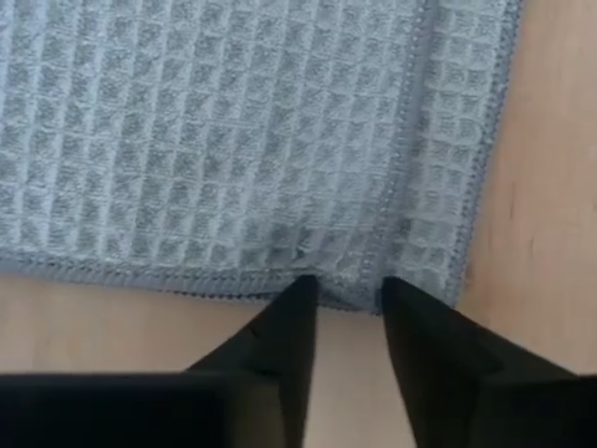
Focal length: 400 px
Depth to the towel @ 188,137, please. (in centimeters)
10.2 centimeters
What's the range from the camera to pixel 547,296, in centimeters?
12.2 centimeters
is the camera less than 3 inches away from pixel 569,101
no
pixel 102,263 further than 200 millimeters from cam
no
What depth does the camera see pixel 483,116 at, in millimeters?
110 millimeters
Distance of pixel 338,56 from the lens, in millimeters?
104 millimeters
